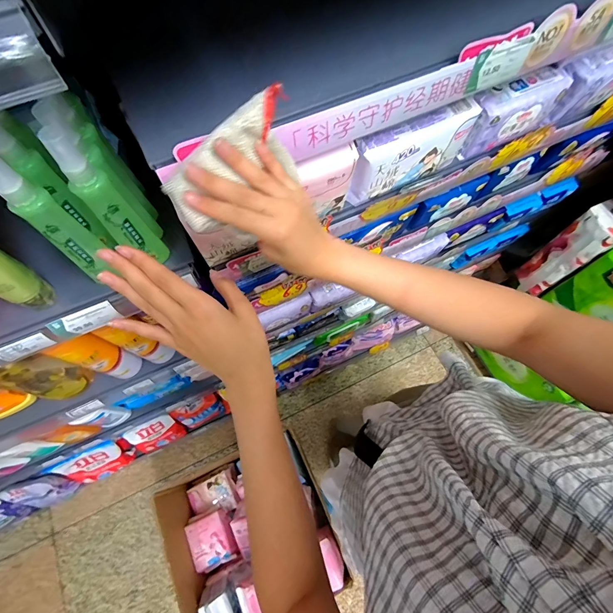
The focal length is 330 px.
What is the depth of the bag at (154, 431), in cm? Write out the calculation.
Edge pixels: (131, 445), (179, 422)
Physical size ~ 19.1 cm
Size in pixels = sqrt((179 - 131)**2 + (445 - 422)**2) = 53 px
Depth = focal length * physical size / size in pixels = 330 * 19.1 / 53 = 118.9 cm
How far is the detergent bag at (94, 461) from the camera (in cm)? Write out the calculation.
Edge pixels: (42, 472), (135, 456)
Physical size ~ 32.0 cm
Size in pixels = sqrt((135 - 42)**2 + (472 - 456)**2) = 94 px
Depth = focal length * physical size / size in pixels = 330 * 32.0 / 94 = 112.3 cm
